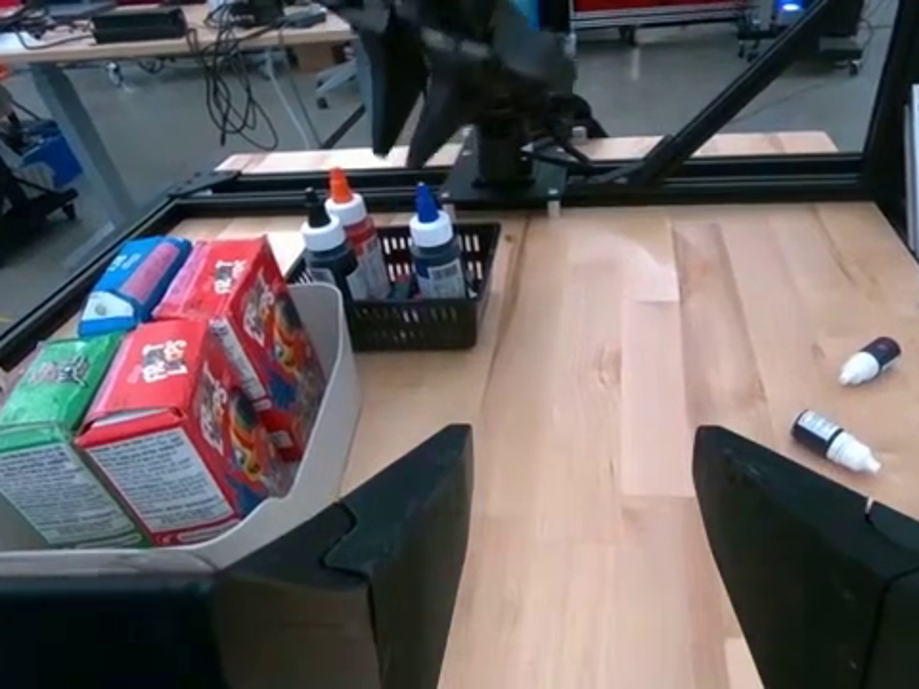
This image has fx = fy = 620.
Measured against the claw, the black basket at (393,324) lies left.
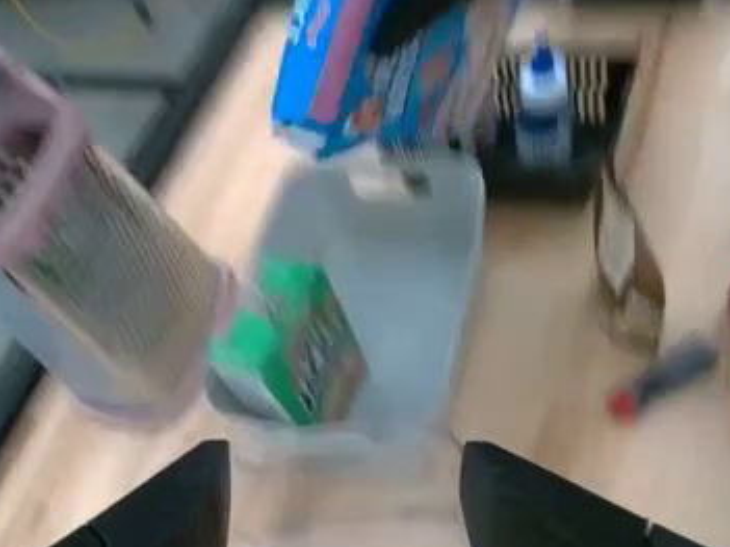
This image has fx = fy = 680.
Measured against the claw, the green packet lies left.
